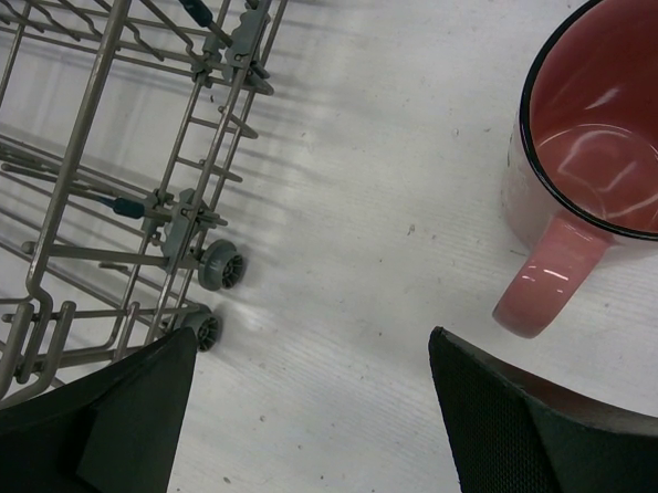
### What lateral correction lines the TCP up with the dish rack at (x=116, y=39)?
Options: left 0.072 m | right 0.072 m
left 0.072 m

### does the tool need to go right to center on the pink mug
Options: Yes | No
Yes

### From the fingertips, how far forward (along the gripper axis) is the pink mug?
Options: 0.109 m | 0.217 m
0.109 m

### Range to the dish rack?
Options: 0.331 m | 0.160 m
0.160 m

